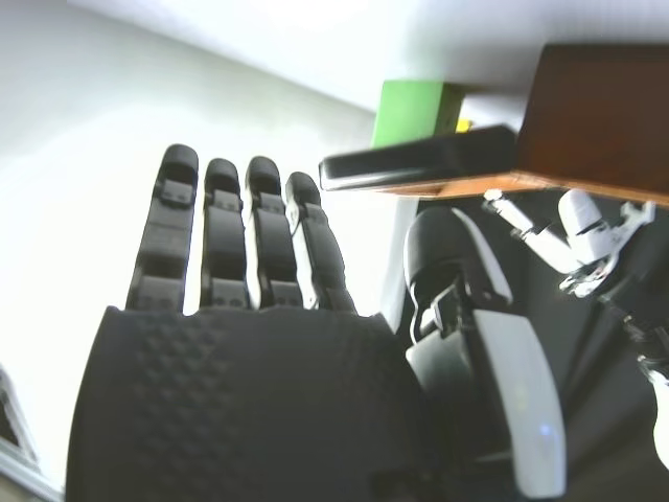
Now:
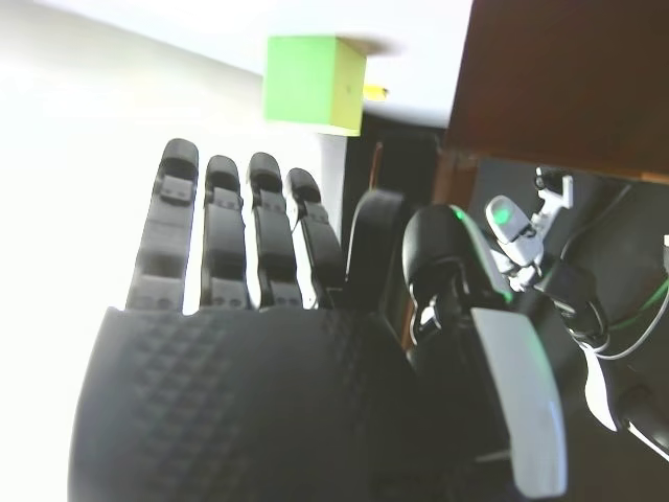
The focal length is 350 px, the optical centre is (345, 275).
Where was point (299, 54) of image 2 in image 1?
[410, 95]
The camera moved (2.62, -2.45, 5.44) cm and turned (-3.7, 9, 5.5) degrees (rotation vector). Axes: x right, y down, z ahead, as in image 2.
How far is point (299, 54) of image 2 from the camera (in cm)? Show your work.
Match in image 1: (410, 95)
Lens distortion: small
Without the rotation = (410, 95) rotated by (3.7, -9, -5.5) degrees = (337, 65)
Disparity in x = 337 − 299 = 38 px
Pixels from centre = 337 − 345 = -8 px
Depth = (focal length × move right − pixels from centre × move ahead) / disparity = (350 × 2.62 − (-8) × 5.44) / 38 = (917 − (-43.52)) / 38 = 960.52 / 38 = 25.3 cm
